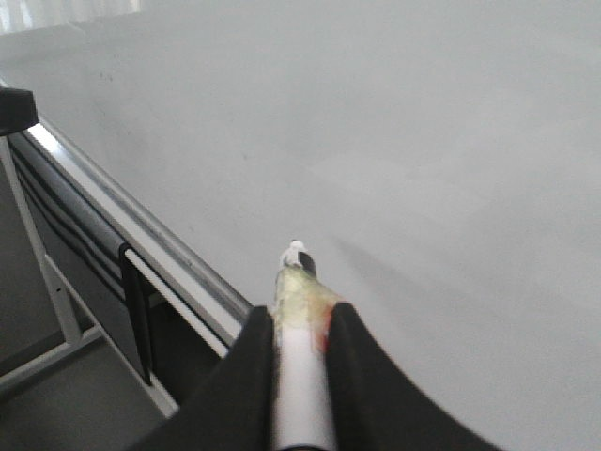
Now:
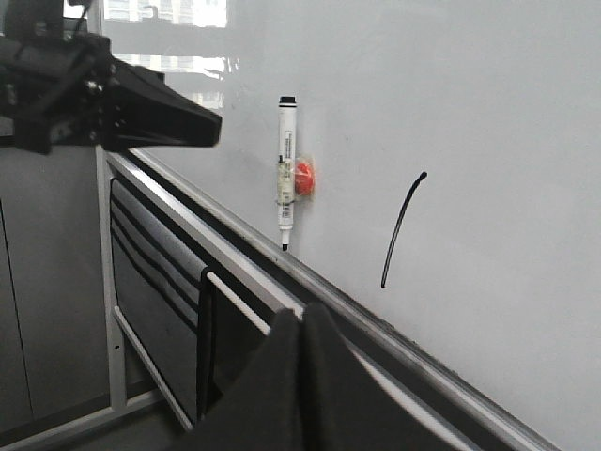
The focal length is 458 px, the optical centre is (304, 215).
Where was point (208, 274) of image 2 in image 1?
[127, 252]
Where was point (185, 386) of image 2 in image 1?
[128, 347]
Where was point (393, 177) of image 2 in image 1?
[301, 218]
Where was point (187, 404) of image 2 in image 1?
[133, 362]
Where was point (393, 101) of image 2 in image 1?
[292, 132]
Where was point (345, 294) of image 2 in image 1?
hidden
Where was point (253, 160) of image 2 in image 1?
[146, 150]
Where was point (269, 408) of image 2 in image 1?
on the gripper
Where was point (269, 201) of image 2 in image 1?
[172, 200]
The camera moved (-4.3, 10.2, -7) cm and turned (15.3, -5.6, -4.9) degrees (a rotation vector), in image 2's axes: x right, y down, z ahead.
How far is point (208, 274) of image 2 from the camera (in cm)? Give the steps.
Same point in image 1: (127, 252)
Lens distortion: small
With the camera's turn undone = (127, 252) rotated by (-15.3, 5.6, 4.9) degrees = (161, 363)
Parallax in y = 363 − 274 = 89 px
Pixels from centre = 363 − 215 = 148 px
Depth = (focal length × move down − pixels from centre × move ahead) ÷ parallax = (458 × 10.2 − 148 × (-7)) ÷ 89 = (4671.6 − (-1036)) ÷ 89 = 5707.6 ÷ 89 = 64.1 cm
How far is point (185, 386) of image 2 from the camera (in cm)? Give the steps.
Same point in image 1: (128, 347)
Lens distortion: small
With the camera's turn undone = (128, 347) rotated by (-15.3, 5.6, 4.9) degrees = (144, 470)
Parallax in y = 470 − 386 = 84 px
Pixels from centre = 470 − 215 = 255 px
Depth = (focal length × move down − pixels from centre × move ahead) ÷ parallax = (458 × 10.2 − 255 × (-7)) ÷ 84 = (4671.6 − (-1785)) ÷ 84 = 6456.6 ÷ 84 = 76.9 cm
